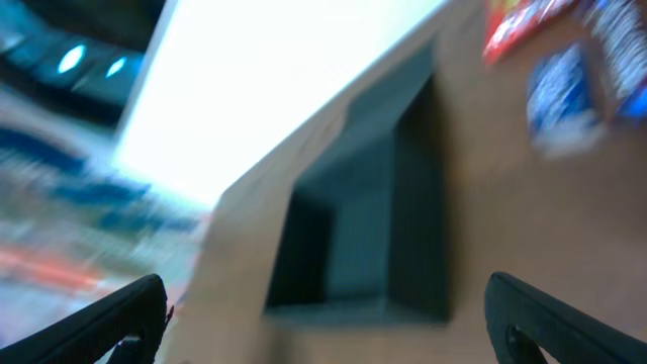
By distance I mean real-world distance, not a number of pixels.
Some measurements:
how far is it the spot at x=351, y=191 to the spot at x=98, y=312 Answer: 0.400 meters
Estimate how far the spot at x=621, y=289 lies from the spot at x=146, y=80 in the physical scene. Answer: 0.887 meters
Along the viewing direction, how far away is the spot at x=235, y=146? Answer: 0.906 meters
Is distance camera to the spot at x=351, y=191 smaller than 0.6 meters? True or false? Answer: True
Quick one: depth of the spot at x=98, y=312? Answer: 0.070 meters
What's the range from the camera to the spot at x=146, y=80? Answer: 0.776 meters
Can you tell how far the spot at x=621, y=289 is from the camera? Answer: 0.199 meters
